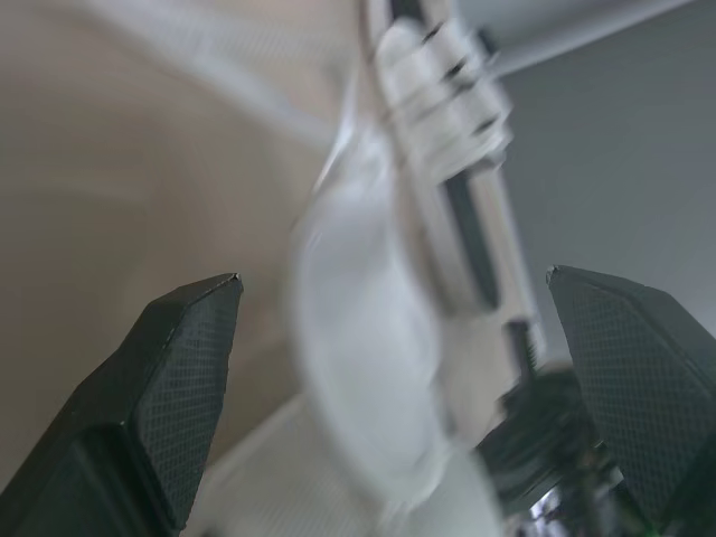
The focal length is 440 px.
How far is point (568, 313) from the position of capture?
93mm

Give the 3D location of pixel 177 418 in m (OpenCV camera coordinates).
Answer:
(-0.028, 0.023, 0.066)

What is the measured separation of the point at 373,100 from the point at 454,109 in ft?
0.185

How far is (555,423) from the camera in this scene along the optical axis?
207 millimetres

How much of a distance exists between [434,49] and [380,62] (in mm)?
37

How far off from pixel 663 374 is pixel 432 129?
0.263m

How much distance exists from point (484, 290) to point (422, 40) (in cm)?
18.3

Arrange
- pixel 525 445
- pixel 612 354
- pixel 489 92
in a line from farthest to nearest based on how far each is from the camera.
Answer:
pixel 489 92
pixel 525 445
pixel 612 354

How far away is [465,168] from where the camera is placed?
0.314 m

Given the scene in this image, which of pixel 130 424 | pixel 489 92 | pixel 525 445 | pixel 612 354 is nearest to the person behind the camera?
pixel 130 424

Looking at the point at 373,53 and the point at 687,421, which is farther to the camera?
the point at 373,53

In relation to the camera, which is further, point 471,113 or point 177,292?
point 471,113

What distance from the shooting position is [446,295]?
13.99 inches

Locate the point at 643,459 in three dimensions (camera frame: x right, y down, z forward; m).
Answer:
(0.045, 0.031, 0.070)

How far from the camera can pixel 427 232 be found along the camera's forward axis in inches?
12.84

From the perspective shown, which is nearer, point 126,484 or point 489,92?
point 126,484

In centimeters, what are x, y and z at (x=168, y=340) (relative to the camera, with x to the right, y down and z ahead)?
(-2.9, 1.1, 6.5)

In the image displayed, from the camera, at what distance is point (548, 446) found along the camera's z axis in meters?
0.204

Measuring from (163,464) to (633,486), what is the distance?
0.243 feet

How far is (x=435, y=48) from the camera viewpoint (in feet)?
0.960

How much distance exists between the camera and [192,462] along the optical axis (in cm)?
7.1

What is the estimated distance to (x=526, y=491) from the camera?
20.5 cm

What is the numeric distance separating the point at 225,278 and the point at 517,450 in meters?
0.171
